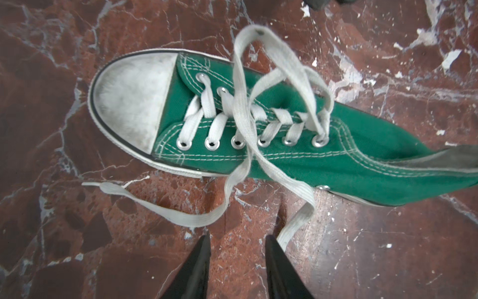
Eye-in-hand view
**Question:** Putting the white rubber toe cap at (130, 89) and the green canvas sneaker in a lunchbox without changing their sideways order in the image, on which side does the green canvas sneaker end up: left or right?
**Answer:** Right.

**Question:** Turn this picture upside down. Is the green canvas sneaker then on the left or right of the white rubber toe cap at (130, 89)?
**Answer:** Left.

